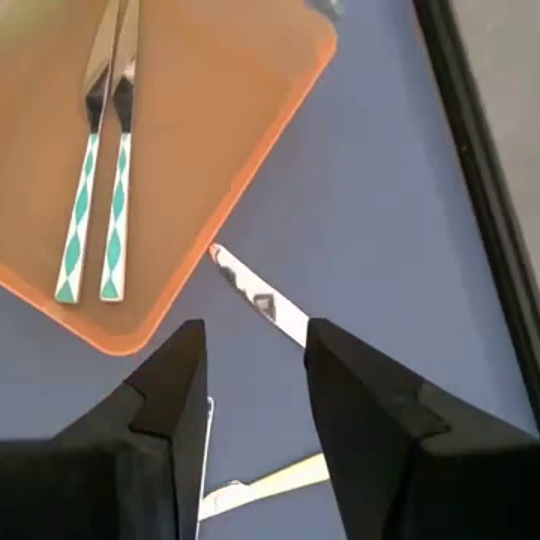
(1) Sweeping your eyes across from the right edge, would the handle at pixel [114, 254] be seen after or before the midpoint?
(A) before (B) after
Solution: (B) after
(2) If someone blew on the handle from the side facing the middle of the photo, which way would it drift in the image, right or left?
(A) left (B) right
Solution: (A) left
